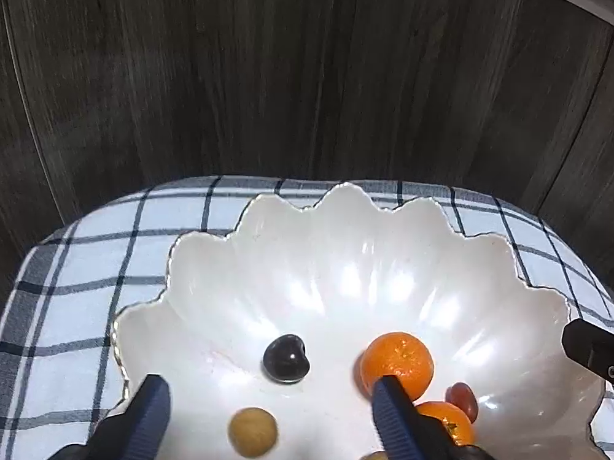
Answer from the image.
<question>Could you tell me the width of the small round speckled yellow-brown fruit @ [252, 430]?</question>
<answer>Roughly 2.6 centimetres</answer>
<question>Please report the distance between the lens and the small round speckled yellow-brown fruit @ [252, 430].</question>
<answer>Roughly 18.9 centimetres</answer>
